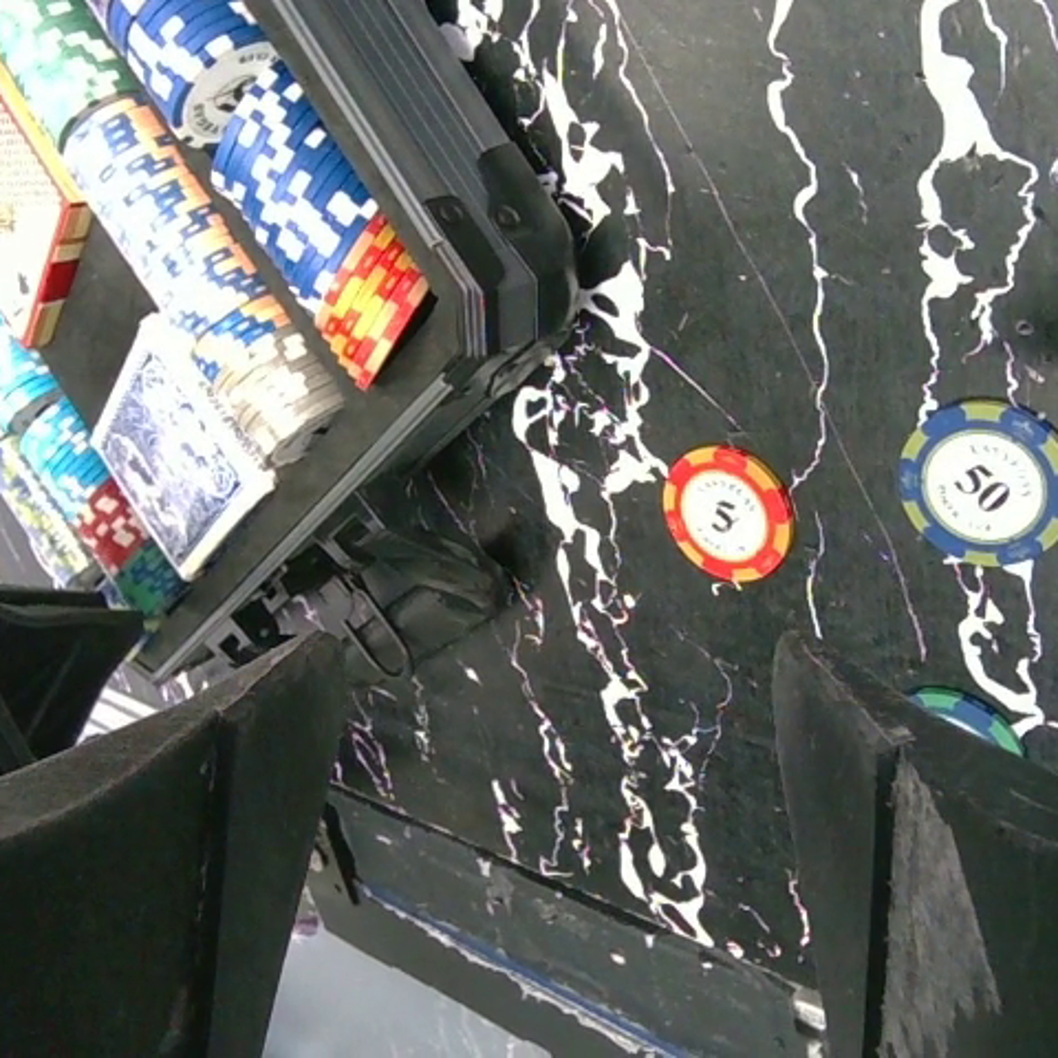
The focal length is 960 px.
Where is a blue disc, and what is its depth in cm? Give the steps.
Pixel: (988, 461)
Endpoints: (926, 420), (1050, 545)
Size in pixels = sqrt((1050 - 926)**2 + (545 - 420)**2) = 176 px
True size ~ 3.9 cm
Distance from the camera = focal length * true size / size in pixels = 960 * 3.9 / 176 = 21.3 cm
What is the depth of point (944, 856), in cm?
7.7
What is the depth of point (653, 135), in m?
0.235
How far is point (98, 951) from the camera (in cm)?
7.6
